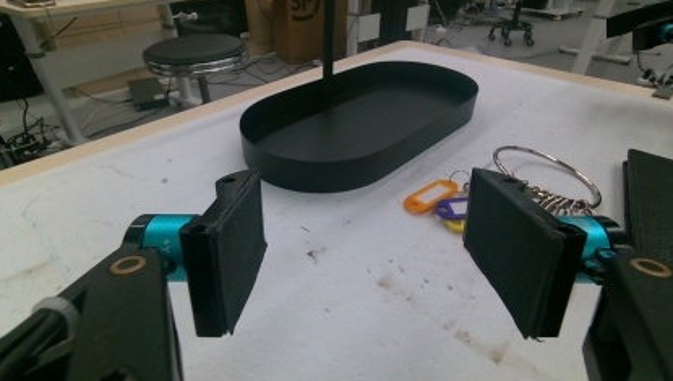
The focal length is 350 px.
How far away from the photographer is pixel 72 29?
1.576 meters

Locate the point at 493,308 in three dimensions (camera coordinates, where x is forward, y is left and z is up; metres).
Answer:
(0.199, -0.089, -0.067)

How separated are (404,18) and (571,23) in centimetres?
342.4

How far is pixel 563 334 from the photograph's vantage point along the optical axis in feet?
0.613

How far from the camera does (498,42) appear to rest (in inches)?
121.33

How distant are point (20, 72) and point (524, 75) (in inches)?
100.45

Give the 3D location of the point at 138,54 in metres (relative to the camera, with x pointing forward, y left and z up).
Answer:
(1.600, 0.911, 0.627)

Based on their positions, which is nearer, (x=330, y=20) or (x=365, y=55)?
(x=330, y=20)

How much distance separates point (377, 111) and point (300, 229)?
8.62 inches

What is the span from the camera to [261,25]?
8.831 feet

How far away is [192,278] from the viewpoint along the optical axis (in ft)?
0.244

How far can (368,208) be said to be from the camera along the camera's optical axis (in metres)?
0.271

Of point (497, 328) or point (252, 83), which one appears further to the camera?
point (252, 83)

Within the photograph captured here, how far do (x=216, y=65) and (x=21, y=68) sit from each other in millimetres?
1710

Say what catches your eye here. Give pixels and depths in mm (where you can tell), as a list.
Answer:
- ring (547, 172)
- orange tag (428, 193): 277 mm

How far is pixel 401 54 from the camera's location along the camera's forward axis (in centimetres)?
61.4

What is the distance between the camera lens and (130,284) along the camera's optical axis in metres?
0.061

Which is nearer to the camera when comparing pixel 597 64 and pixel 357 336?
pixel 357 336
